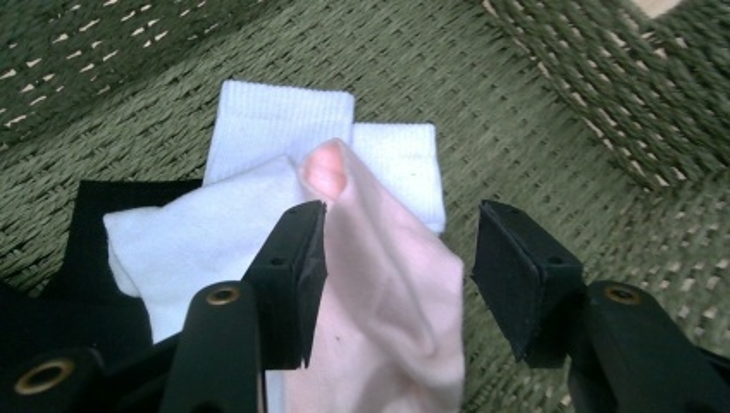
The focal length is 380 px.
What's the camera depth reading for the white socks @ 284,121? A rough figure will do.
Answer: Approximately 19 cm
Can you tell how far the pink sock @ 388,302 is from the camera? A rough figure will do.
Answer: Approximately 14 cm
Give me the depth of the black cloth @ 90,245. A rough figure will do.
Answer: Approximately 16 cm
Work out how far the surface at 500,343 is from the camera's viewpoint. A rough figure will do.
Answer: Approximately 20 cm
From this vantage point, how far off is the surface at 562,329? A rough figure will do.
Answer: Approximately 7 cm
